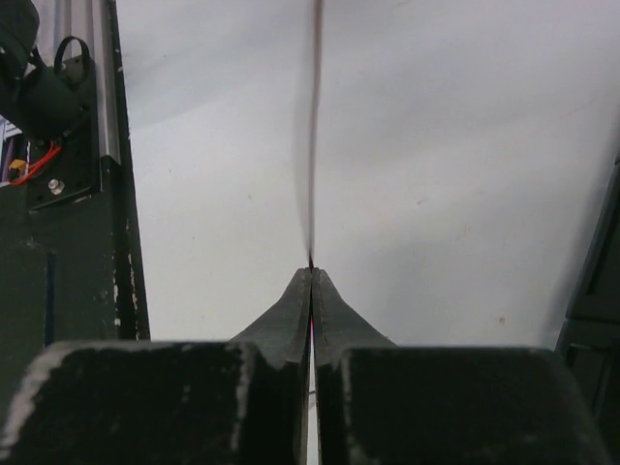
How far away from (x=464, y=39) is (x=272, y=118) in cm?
20.3

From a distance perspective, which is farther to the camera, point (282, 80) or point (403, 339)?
point (282, 80)

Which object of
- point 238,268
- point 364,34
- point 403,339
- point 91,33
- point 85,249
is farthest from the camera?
point 91,33

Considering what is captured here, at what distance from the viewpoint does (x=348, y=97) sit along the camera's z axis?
1.177 ft

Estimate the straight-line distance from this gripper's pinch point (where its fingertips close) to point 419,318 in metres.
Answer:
0.145

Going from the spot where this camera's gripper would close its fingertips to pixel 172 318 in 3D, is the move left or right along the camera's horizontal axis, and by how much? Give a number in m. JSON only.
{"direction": "left", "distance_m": 0.110}

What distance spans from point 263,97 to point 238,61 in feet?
0.211

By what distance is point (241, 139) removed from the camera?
358 mm

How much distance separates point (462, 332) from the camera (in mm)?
257

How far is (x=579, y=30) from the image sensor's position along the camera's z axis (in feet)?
1.140

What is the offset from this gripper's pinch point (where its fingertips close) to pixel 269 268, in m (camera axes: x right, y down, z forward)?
(-0.034, 0.010, 0.150)

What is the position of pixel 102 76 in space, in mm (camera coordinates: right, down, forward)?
(-243, -183, 430)

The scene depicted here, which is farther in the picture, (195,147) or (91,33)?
(91,33)

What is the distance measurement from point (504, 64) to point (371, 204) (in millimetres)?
188

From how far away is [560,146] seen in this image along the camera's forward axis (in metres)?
0.302

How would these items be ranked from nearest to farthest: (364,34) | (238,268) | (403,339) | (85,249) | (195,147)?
(403,339) < (238,268) < (85,249) < (195,147) < (364,34)

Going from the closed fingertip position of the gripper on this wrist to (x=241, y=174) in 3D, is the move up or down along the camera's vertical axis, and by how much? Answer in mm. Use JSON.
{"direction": "up", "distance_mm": 71}

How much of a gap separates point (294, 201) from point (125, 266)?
0.511 ft

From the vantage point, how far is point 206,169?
351 millimetres

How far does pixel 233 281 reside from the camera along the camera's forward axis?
30.0cm

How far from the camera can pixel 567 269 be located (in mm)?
263

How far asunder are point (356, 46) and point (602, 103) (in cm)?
22.6

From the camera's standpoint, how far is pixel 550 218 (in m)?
0.279

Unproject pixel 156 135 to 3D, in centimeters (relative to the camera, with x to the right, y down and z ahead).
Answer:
(-15.9, -10.1, 38.0)

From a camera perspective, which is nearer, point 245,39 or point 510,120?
point 510,120

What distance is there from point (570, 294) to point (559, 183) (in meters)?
0.089

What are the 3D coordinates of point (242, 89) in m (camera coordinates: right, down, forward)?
(-0.073, -0.149, 0.386)
